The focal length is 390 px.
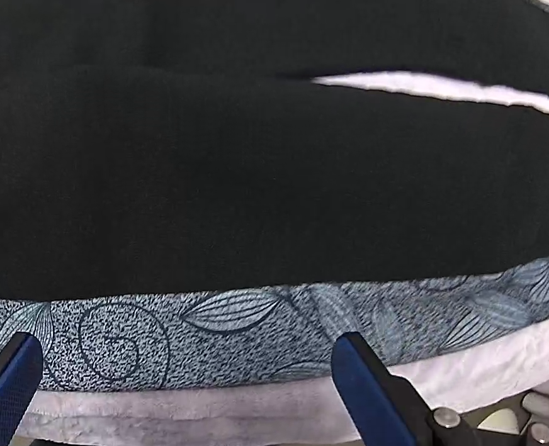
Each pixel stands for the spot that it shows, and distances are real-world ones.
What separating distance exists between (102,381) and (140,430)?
0.152 feet

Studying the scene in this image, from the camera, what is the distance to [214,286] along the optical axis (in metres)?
0.198

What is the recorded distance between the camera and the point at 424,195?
0.712ft

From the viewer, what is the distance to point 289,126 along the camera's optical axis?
195mm

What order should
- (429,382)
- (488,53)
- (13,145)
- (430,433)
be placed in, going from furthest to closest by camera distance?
(488,53), (429,382), (13,145), (430,433)

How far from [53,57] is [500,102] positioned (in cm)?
34.1

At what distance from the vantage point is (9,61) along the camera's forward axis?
0.638 ft

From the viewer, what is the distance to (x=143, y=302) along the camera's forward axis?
0.193m

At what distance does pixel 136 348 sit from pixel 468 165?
23.0 centimetres

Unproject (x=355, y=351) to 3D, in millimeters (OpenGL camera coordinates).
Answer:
(24, -36, -106)

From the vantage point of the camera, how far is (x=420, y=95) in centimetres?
22.8

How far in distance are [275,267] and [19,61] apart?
208 millimetres

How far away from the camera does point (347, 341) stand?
110 mm

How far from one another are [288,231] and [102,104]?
0.116 m

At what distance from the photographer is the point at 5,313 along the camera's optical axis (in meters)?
0.179

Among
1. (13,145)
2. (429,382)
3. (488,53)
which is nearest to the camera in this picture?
(13,145)

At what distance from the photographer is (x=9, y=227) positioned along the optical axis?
0.177 metres

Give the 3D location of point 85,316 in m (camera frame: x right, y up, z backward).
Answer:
(-0.101, -0.052, -0.187)

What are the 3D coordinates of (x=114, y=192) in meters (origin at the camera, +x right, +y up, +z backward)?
(-0.080, 0.016, -0.184)

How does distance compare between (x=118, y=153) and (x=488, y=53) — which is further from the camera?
(x=488, y=53)

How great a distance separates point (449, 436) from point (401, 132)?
0.177 metres

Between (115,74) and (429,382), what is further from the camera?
(429,382)

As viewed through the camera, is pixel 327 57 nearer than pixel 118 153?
No
